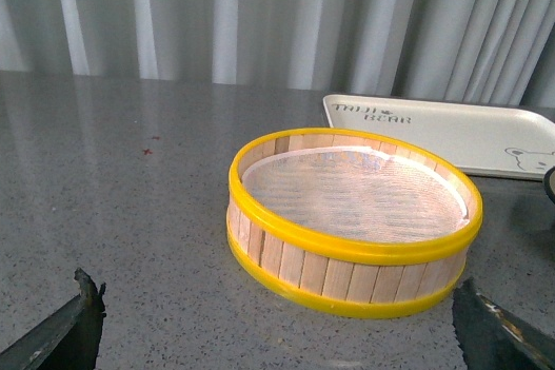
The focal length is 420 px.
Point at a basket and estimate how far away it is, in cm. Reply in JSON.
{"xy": [369, 266], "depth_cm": 29.0}
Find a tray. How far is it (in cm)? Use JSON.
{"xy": [488, 141], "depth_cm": 64.6}
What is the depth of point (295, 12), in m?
0.76
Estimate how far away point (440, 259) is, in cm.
30.0
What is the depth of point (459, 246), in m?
0.30
